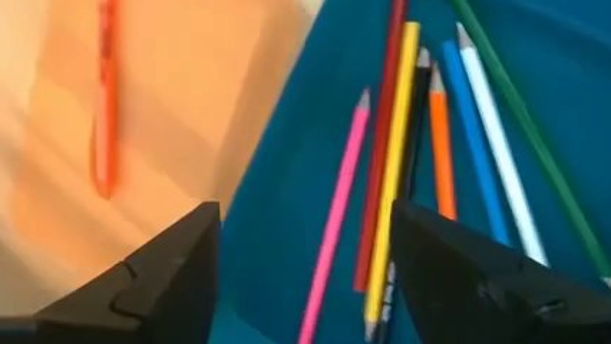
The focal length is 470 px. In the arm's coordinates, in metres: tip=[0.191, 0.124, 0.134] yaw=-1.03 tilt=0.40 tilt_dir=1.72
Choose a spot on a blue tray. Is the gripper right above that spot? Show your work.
Blue tray: at (601, 43)
Going straight down, the gripper lands at: (379, 120)
Gap right in the picture: about 0.094 m
Gap up in the picture: about 0.039 m
Picture right, in the arm's axes = (cos(yaw), sin(yaw)) = (cos(-1.03), sin(-1.03)) = (0.515, -0.857)
Picture up, in the arm's axes = (-sin(yaw), cos(yaw)) = (0.857, 0.515)
Move = gap right * picture right + gap up * picture up = 0.094 * (0.515, -0.857) + 0.039 * (0.857, 0.515) = (0.082, -0.060) m
Goal = tip + move = (0.191, 0.124) + (0.082, -0.060) = (0.273, 0.064) m
Length of the move = sqrt(0.082^2 + (-0.060)^2) = 0.102 m
Lined up (within 0.02 m)? 0.102 >= 0.02, so no
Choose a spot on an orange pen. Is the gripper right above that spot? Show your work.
Orange pen: at (105, 108)
Going straight down, the gripper lands at: (379, 120)
Gap right in the picture: about -0.172 m
Gap up in the picture: about -0.004 m
Picture right, in the arm's axes = (cos(yaw), sin(yaw)) = (cos(-1.03), sin(-1.03)) = (0.515, -0.857)
Picture up, in the arm's axes = (-sin(yaw), cos(yaw)) = (0.857, 0.515)
Move = gap right * picture right + gap up * picture up = -0.172 * (0.515, -0.857) + (-0.004) * (0.857, 0.515) = (-0.092, 0.145) m
Goal = tip + move = (0.191, 0.124) + (-0.092, 0.145) = (0.099, 0.269) m
Length of the move = sqrt((-0.092)^2 + 0.145^2) = 0.172 m
Lined up (within 0.02 m)? 0.172 >= 0.02, so no
